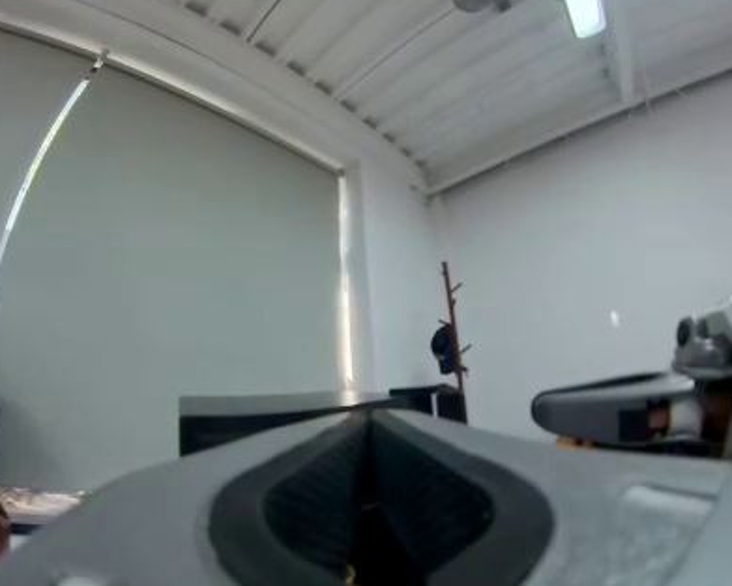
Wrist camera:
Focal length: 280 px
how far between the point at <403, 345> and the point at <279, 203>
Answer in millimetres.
1166

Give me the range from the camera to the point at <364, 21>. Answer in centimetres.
115.7

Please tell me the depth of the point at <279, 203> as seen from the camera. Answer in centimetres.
155.6

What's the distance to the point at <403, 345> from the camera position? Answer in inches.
70.4

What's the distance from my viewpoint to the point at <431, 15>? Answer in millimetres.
1135

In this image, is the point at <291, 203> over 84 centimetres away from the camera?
yes

